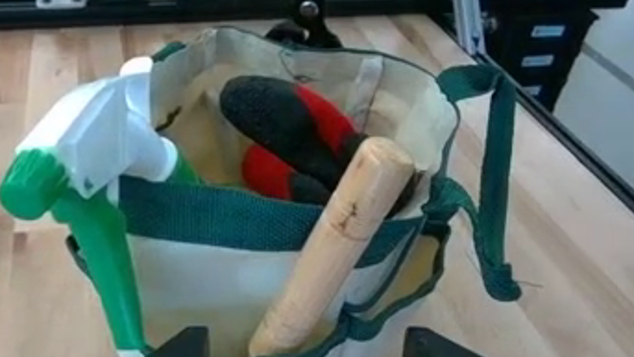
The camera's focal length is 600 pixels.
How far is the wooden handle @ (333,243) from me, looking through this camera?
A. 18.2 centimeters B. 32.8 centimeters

A

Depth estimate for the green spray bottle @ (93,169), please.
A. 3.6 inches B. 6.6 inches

B

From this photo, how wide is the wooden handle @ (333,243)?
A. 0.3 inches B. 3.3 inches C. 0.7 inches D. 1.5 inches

C

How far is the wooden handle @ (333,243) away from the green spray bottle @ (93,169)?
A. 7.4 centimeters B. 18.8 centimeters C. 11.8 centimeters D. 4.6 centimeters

A

